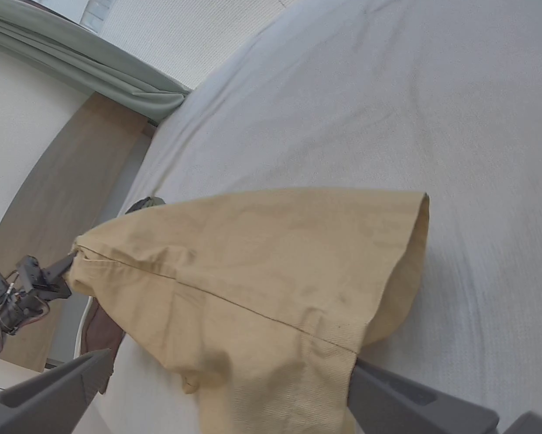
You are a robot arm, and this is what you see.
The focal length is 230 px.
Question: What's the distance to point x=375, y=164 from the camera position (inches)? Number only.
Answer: 8.4

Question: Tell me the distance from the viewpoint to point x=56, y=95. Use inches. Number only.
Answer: 33.8

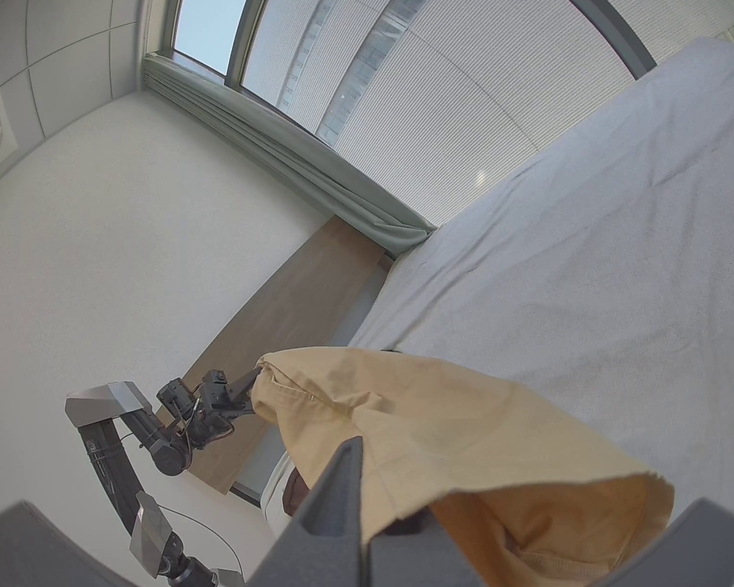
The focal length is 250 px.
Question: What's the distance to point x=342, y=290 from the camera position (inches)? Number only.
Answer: 50.3

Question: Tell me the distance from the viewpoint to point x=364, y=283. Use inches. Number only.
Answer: 53.6

